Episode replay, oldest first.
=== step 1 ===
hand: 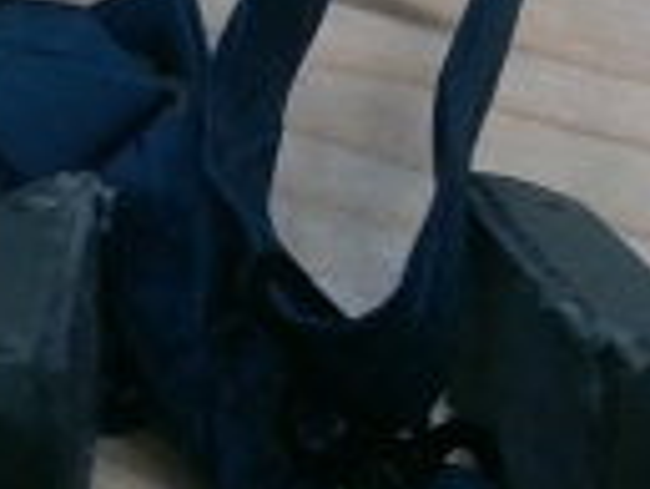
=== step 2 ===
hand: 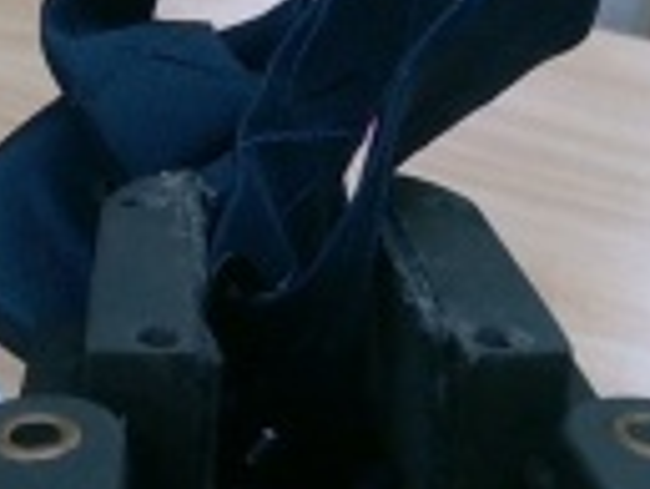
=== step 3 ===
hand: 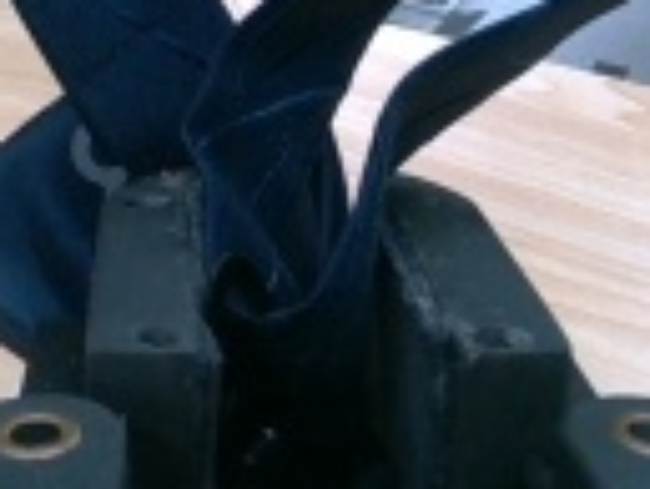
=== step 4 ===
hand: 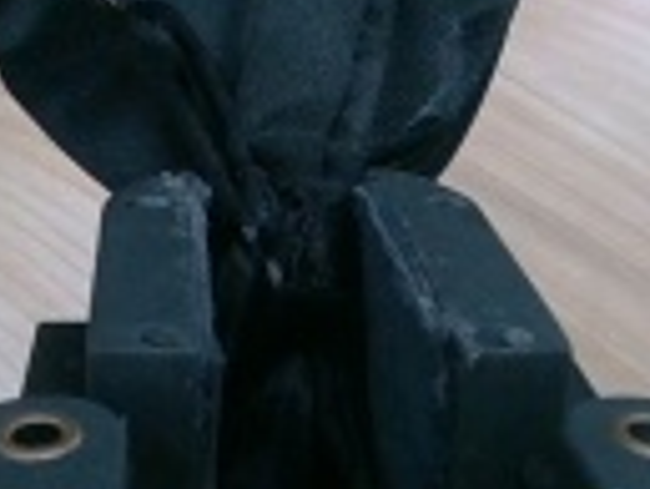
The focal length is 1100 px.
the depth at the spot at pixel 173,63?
It's 11.4 cm away.
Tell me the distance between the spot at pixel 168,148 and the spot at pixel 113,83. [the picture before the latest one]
Roughly 0.9 cm.
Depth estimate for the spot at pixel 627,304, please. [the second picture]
Its depth is about 35.6 cm.
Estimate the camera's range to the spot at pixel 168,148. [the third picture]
I'd say 11.6 cm.
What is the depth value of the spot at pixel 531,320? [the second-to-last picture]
Around 8.3 cm.
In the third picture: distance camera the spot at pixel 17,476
Depth: 6.5 cm.
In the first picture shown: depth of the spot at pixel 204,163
About 9.9 cm from the camera.
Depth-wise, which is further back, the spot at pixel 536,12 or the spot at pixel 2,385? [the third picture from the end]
It would be the spot at pixel 2,385.
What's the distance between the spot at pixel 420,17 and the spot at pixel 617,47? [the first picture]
About 2.3 cm, straight-line.
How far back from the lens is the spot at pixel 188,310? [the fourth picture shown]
I'd estimate 8.1 cm.
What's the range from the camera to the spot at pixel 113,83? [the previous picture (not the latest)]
11.3 cm, roughly.
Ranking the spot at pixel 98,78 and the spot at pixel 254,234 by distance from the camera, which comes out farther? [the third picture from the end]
That's the spot at pixel 98,78.
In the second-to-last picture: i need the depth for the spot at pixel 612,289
The depth is 34.9 cm.
